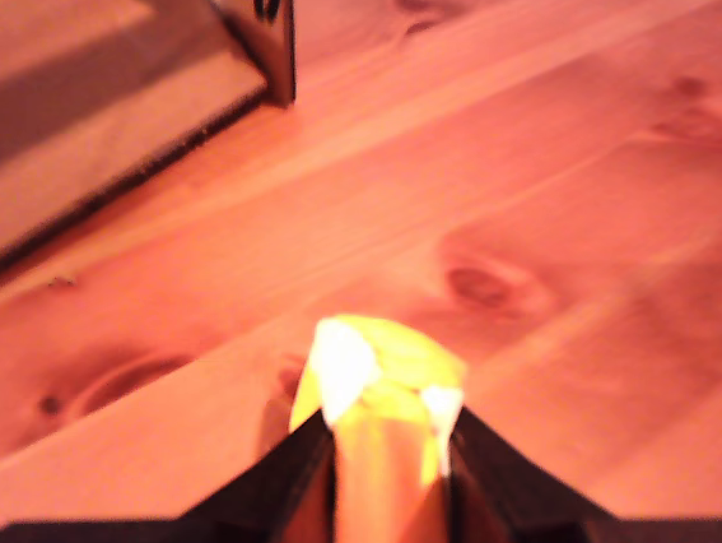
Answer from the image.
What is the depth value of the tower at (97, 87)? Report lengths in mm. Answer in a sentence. Measured from the camera, the tower at (97, 87) is 194 mm away.
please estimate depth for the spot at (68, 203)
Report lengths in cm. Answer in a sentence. Relative to the camera, the spot at (68, 203) sits at a depth of 19 cm.
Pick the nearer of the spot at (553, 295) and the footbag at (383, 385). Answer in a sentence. Depth-wise, of the spot at (553, 295) and the footbag at (383, 385), the nearer is the footbag at (383, 385).
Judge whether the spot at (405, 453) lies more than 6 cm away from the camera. Yes.
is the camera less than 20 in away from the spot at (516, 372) Yes.
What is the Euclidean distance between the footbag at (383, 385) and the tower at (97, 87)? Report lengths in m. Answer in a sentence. From the footbag at (383, 385) to the tower at (97, 87) it is 0.15 m.
